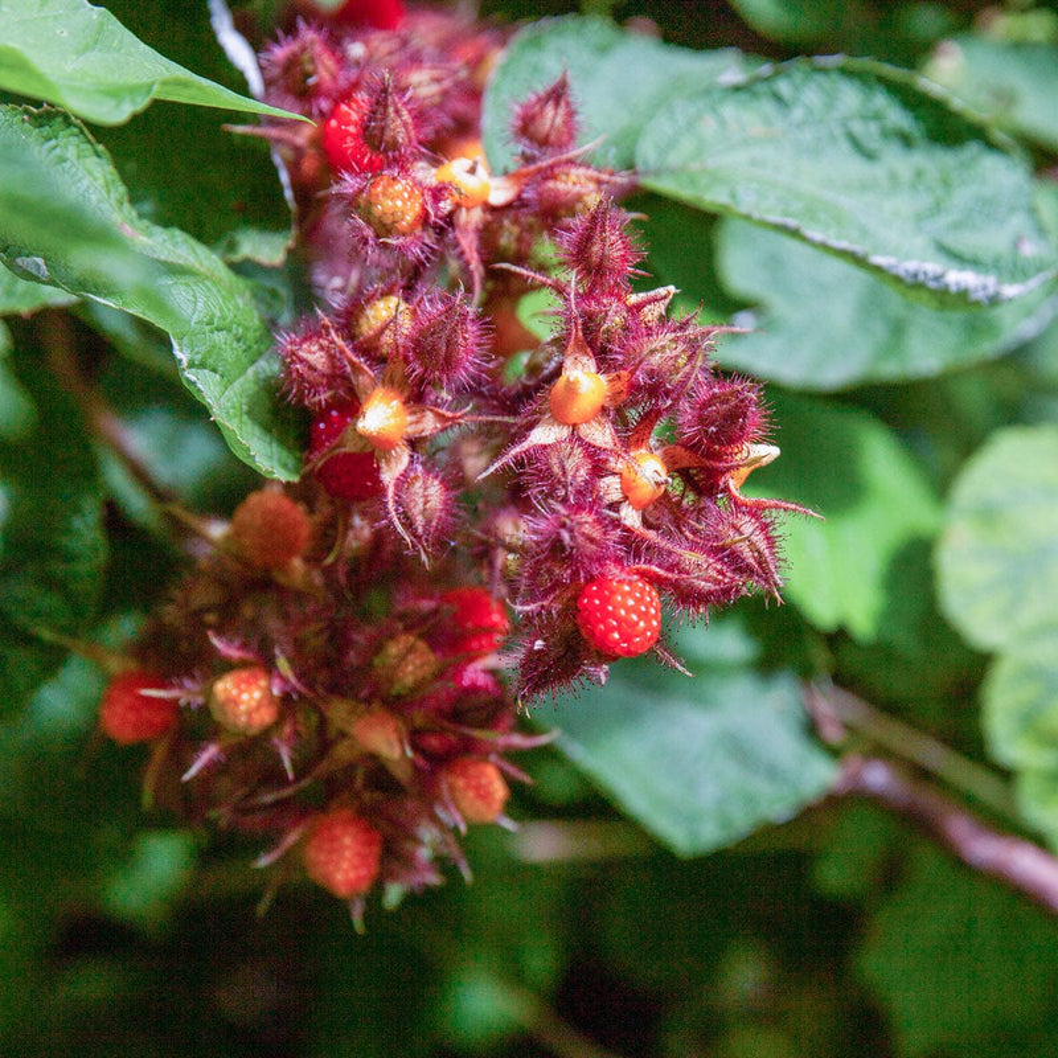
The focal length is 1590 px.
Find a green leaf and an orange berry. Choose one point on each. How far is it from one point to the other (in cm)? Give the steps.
Green leaf: at (694, 751), depth ≈ 28.2 cm
Orange berry: at (343, 853), depth ≈ 21.1 cm
Gap across the image ≈ 5.4 cm
Depth gap = 28.2 - 21.1 = 7.1 cm
Distance = √(gap across the image² + depth gap²) = √(5.4² + 7.1²) = 8.9 cm
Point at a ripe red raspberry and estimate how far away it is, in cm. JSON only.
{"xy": [341, 463], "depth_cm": 20.1}
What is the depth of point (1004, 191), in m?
0.237
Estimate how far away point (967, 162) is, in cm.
23.9
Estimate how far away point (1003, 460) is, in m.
0.311
